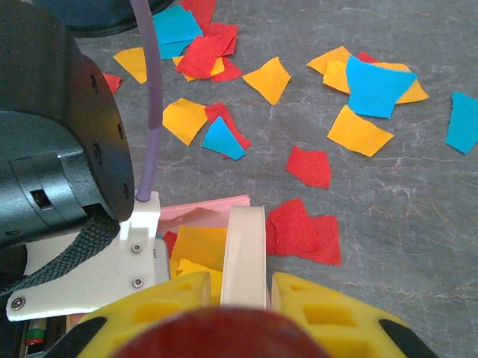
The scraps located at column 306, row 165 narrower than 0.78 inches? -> No
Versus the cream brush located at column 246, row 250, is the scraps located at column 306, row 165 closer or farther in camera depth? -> Farther
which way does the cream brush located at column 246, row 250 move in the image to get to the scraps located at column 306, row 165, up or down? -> Up
